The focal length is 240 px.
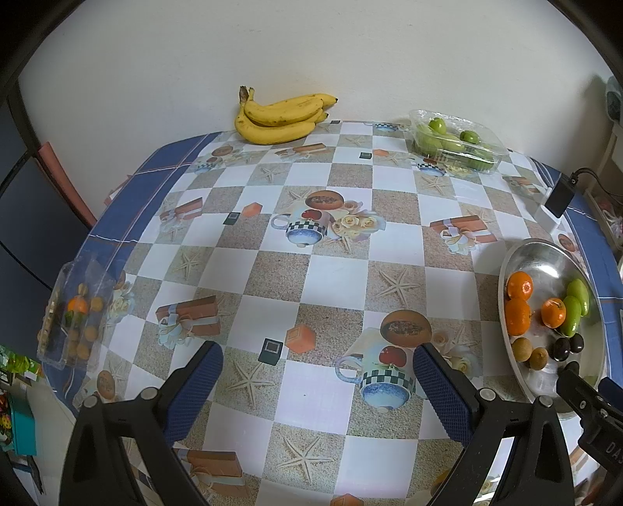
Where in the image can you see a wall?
(312,51)

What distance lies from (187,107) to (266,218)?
19.37 inches

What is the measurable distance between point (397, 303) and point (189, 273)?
0.854 ft

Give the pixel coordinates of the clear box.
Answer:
[74, 315]

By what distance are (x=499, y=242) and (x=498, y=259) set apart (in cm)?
3.3

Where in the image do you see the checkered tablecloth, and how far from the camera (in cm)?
(335, 273), 26.5 cm

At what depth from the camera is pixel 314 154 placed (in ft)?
1.28

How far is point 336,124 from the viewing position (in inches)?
18.08

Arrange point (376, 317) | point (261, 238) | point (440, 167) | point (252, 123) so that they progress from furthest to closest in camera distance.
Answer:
1. point (252, 123)
2. point (440, 167)
3. point (261, 238)
4. point (376, 317)

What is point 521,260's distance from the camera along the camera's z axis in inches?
8.92

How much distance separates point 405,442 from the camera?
0.542 ft

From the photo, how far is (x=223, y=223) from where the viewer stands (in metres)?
0.33

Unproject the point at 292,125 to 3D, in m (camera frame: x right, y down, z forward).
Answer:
(-0.047, -0.297, 0.411)

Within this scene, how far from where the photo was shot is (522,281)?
0.652ft

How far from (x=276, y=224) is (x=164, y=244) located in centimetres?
18.8

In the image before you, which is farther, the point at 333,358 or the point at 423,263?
the point at 423,263

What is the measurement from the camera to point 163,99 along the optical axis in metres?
0.43

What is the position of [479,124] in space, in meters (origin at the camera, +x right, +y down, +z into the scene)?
(0.351, -0.322, 0.350)

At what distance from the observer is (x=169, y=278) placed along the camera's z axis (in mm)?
288

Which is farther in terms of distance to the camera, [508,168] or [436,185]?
[508,168]
